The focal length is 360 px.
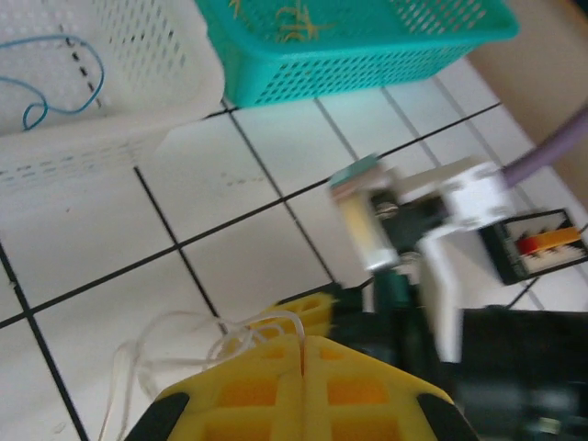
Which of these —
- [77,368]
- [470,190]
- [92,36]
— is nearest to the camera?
[470,190]

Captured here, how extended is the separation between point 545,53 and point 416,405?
24.50 inches

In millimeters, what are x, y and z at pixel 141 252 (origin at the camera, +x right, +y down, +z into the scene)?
(-108, 21, 261)

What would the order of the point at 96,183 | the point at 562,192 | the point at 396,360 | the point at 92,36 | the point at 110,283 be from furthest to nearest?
the point at 562,192, the point at 92,36, the point at 96,183, the point at 110,283, the point at 396,360

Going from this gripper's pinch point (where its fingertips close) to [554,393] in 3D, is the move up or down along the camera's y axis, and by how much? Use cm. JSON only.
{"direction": "down", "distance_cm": 3.0}

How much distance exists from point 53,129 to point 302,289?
20.0 centimetres

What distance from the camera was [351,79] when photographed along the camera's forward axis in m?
0.359

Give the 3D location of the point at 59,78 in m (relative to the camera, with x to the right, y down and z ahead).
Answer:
(-0.185, -0.114, 0.285)

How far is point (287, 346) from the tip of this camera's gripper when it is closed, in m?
0.012

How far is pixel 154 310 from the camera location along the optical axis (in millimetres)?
250

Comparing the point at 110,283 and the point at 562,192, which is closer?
the point at 110,283

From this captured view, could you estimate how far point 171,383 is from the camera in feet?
0.773

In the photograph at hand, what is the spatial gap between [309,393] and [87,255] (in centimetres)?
23.3

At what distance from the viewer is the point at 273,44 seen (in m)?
0.242

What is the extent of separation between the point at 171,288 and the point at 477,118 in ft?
1.440

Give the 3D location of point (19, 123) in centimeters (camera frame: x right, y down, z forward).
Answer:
(-19.7, -7.2, 26.0)

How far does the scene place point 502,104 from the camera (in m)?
0.521

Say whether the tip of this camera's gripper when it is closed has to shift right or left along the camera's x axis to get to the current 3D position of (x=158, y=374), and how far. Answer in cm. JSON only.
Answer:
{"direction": "left", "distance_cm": 8.9}

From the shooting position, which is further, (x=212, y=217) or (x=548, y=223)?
(x=548, y=223)

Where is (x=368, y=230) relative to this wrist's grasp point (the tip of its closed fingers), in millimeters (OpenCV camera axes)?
(26, -31, 36)

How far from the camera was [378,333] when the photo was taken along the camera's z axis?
14.7 centimetres

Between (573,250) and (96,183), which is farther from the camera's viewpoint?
(573,250)

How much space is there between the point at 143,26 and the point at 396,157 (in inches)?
10.55

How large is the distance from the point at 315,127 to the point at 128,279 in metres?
0.227

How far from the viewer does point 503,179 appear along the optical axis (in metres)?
0.119

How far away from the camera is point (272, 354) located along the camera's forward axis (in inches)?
3.18

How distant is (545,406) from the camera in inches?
5.33
